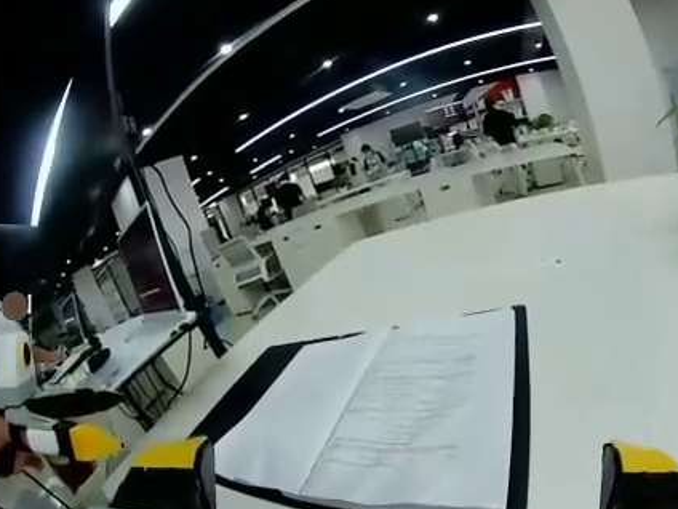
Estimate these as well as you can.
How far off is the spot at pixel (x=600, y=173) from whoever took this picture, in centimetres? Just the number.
207.7
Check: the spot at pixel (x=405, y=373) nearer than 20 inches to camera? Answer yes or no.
yes
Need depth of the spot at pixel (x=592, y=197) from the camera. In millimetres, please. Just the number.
734
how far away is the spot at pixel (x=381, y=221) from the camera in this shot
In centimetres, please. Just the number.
363.2
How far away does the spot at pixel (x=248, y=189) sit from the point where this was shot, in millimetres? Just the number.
5801
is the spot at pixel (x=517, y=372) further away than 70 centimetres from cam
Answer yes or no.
no
